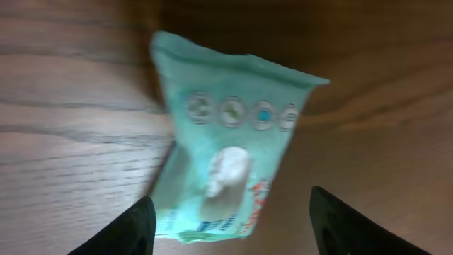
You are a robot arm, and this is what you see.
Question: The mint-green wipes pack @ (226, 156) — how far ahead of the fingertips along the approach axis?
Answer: Approximately 0.019 meters

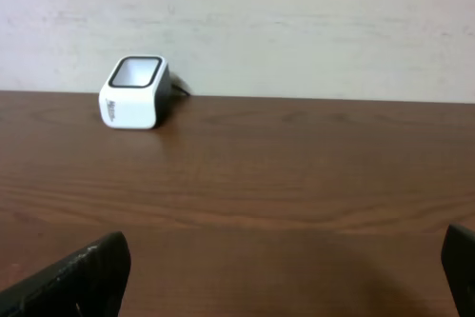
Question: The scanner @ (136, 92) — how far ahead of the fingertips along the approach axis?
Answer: Approximately 0.383 meters

